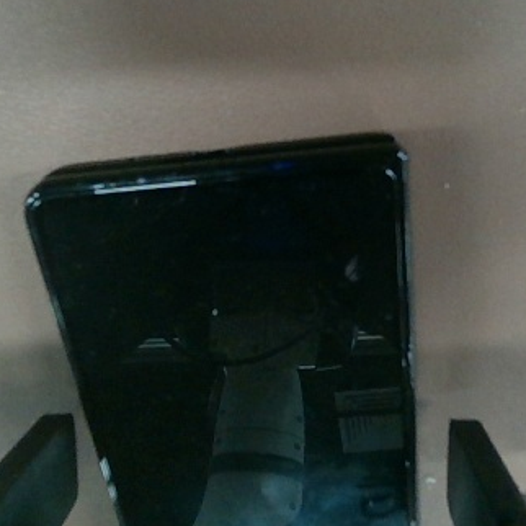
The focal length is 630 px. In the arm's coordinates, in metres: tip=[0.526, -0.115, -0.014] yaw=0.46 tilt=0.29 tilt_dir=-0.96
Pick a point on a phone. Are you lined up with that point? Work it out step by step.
Phone: at (227, 286)
Where the gripper would land: (268, 433)
Error right in the picture ~ -0.005 m
Error up in the picture ~ 0.055 m
Picture right, in the arm's axes = (cos(yaw), sin(yaw)) = (cos(0.46), sin(0.46)) = (0.896, 0.444)
Picture up, in the arm's axes = (-sin(yaw), cos(yaw)) = (-0.444, 0.896)
Move = error right * picture right + error up * picture up = -0.005 * (0.896, 0.444) + 0.055 * (-0.444, 0.896) = (-0.029, 0.047) m
New position = tip + move = (0.526, -0.115) + (-0.029, 0.047) = (0.497, -0.068) m
Distance to move = sqrt((-0.029)**2 + 0.047**2) = 0.055 m
Lined up (within 0.02 m)? 0.055 >= 0.02, so no
